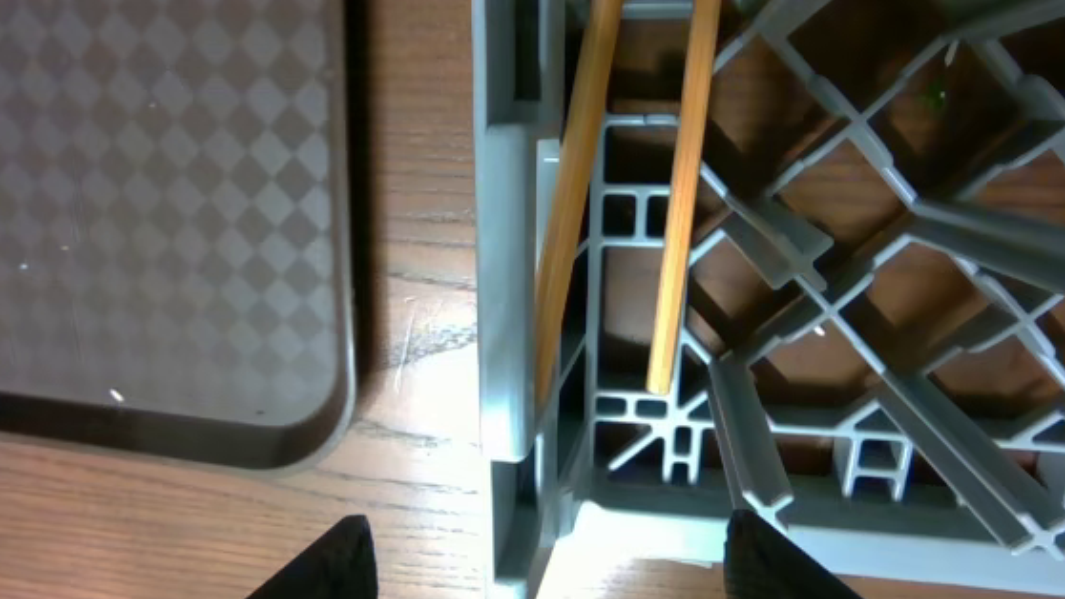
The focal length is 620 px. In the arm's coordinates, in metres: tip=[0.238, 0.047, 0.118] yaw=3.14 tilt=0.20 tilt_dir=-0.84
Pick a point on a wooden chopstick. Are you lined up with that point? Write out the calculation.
Wooden chopstick: pixel (701, 46)
Going straight down, the gripper lands at: (604, 338)
Error right in the picture ≈ 0.026 m
Error up in the picture ≈ 0.090 m
Picture right, in the arm's axes = (cos(yaw), sin(yaw)) = (cos(3.14), sin(3.14)) = (-1.000, 0.002)
Picture up, in the arm's axes = (-sin(yaw), cos(yaw)) = (-0.002, -1.000)
Move = error right · picture right + error up · picture up = 0.026 · (-1.000, 0.002) + 0.090 · (-0.002, -1.000) = (-0.026, -0.090) m
New position = tip + move = (0.238, 0.047) + (-0.026, -0.090) = (0.212, -0.043) m
Length of the move = √((-0.026)² + (-0.090)²) = 0.094 m
Lined up (within 0.02 m)? 0.094 ≥ 0.02, so no
